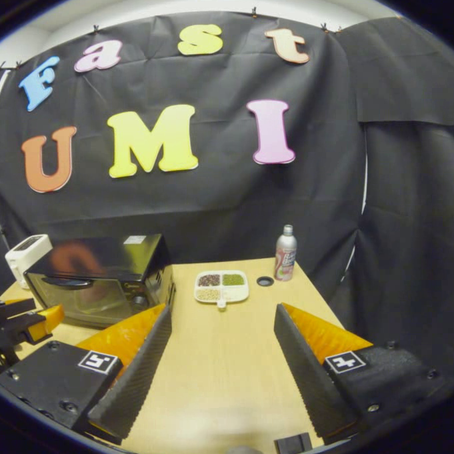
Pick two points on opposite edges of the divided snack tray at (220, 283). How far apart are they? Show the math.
Real span ≈ 15.9 cm
Edges: (194, 289), (248, 289)
Apparent span = 248 − 194 = 54 px
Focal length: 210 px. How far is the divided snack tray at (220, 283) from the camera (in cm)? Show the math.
Distance = focal length × real span ÷ apparent span = 210 × 15.9 ÷ 54 = 61.8 cm
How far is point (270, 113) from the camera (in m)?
0.701
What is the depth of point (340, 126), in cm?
72.3
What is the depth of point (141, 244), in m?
0.513
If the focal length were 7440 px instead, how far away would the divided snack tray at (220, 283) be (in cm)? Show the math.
Distance = focal length × real span ÷ apparent span = 7440 × 15.9 ÷ 54 = 2190.7 cm
